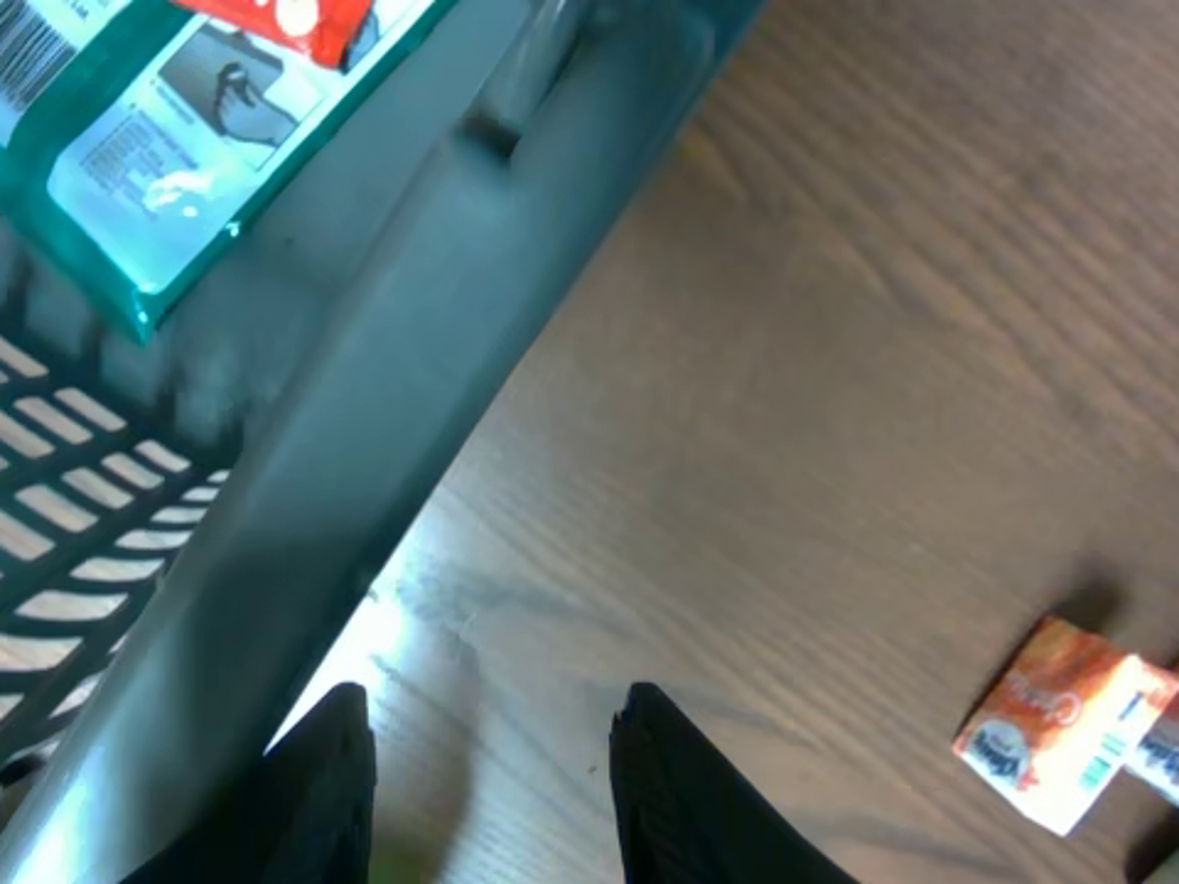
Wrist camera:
1. How far does the orange pack at 1077,701 extend at its longest in inches? No need to be exact. Answer in a sentence.
I'd put the orange pack at 1077,701 at 3 in.
